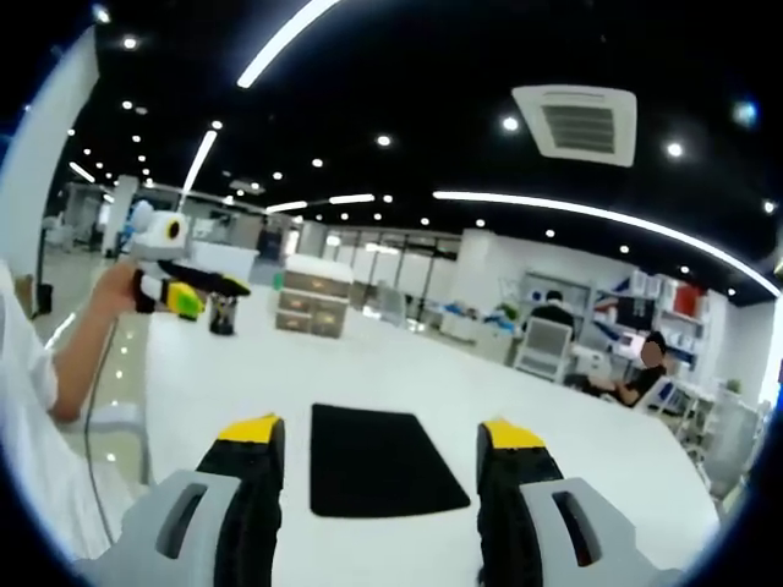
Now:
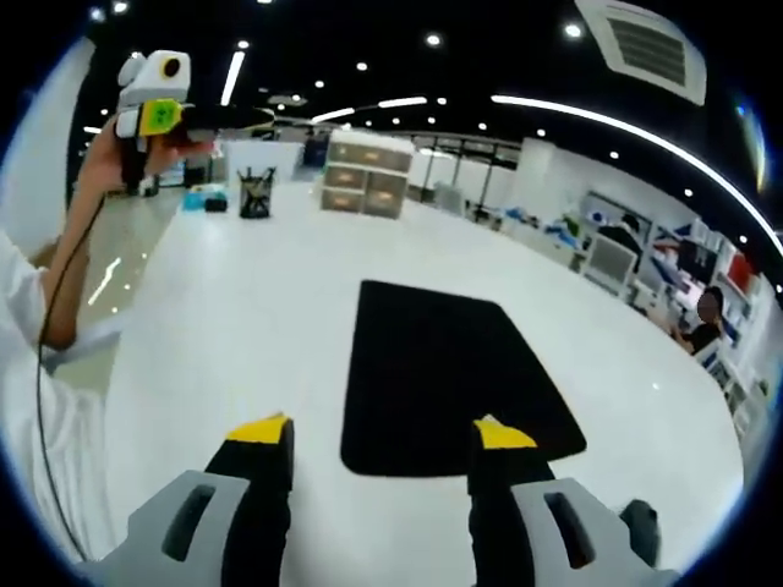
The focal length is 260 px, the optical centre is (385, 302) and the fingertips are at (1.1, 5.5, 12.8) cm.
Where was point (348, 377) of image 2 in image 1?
[309, 471]
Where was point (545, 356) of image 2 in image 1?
[448, 453]
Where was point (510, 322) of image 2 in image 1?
[423, 430]
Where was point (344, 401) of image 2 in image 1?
[309, 482]
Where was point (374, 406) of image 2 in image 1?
[327, 484]
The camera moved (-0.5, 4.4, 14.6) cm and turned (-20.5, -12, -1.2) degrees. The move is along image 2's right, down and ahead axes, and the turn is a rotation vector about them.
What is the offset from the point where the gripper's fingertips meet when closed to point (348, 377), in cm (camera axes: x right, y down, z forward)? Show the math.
Same point in image 1: (309, 471)
Lens distortion: too large to triangulate
Depth by eye: about 18.8 cm
Right of the camera: about -2.8 cm
Down from the camera: about 5.6 cm
Offset = (right, down, depth) - fingertips = (-2.8, 5.6, 18.8) - (1.1, 5.5, 12.8) = (-3.9, 0.1, 6.0) cm
Would the fingertips close on that exact spot? no
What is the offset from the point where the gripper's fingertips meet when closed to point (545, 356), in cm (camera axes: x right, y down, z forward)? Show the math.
Same point in image 1: (448, 453)
Lens distortion: too large to triangulate
Depth by eye: about 25.8 cm
Right of the camera: about 18.7 cm
Down from the camera: about 6.3 cm
Offset = (right, down, depth) - fingertips = (18.7, 6.3, 25.8) - (1.1, 5.5, 12.8) = (17.6, 0.8, 13.0) cm
Would the fingertips close on that exact spot? no
